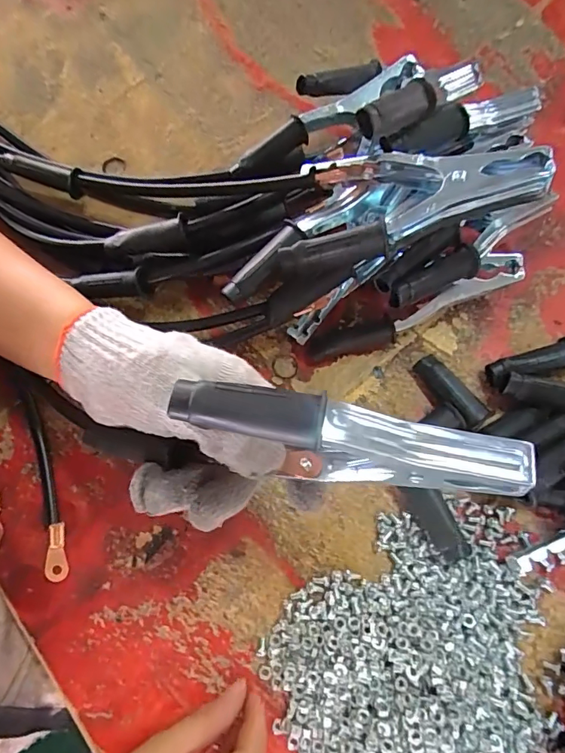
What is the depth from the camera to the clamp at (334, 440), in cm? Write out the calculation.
Opposite edges: (168, 403), (535, 486)
True span across the view ≈ 16.7 cm
Apparent span = √((535 − 168)² + (486 − 403)²) = 376 px
Focal length ≈ 460 px
Distance = focal length × true span / apparent span = 460 × 16.7 / 376 = 20.4 cm
